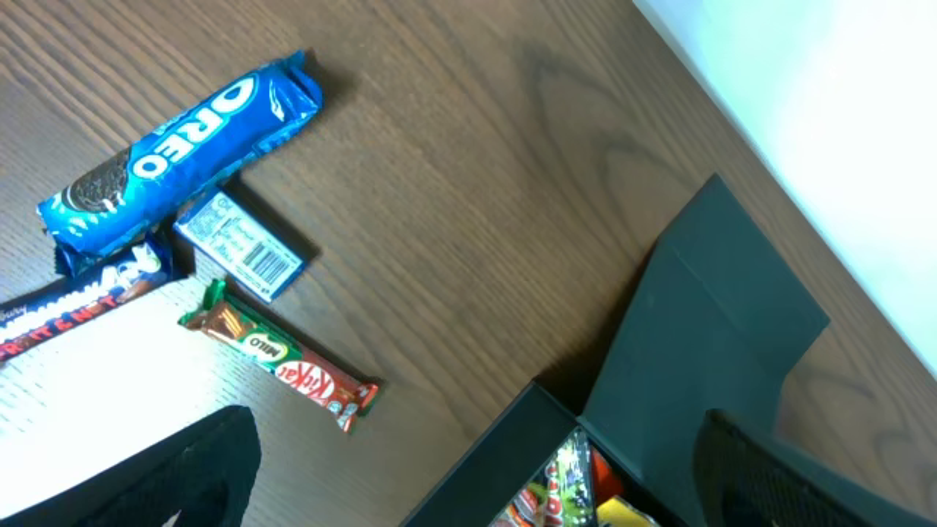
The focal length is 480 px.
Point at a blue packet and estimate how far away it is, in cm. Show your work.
Pixel: (122, 198)
Edge pixels: (56, 240), (310, 78)
Span in pixels = sqrt((310 - 56)^2 + (240 - 78)^2) = 301 px
Actual span ≈ 17.4 cm
Depth = focal length * actual span / span in pixels = 480 * 17.4 / 301 = 27.7 cm
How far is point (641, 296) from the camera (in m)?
0.372
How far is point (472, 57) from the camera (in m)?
0.357
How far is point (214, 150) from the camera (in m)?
0.286
